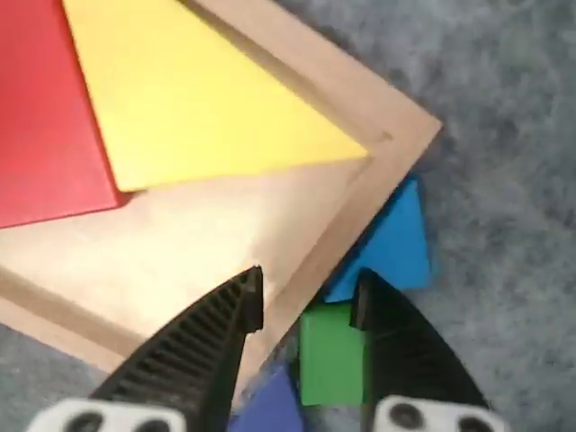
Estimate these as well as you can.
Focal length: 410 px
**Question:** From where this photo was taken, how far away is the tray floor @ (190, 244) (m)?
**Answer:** 0.123 meters.

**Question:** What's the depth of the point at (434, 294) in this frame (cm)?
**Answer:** 13.1 centimeters.

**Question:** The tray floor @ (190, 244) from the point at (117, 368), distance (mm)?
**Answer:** 46 millimeters.

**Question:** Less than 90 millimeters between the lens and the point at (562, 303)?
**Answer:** No.

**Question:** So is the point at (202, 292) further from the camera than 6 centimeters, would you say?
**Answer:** Yes.

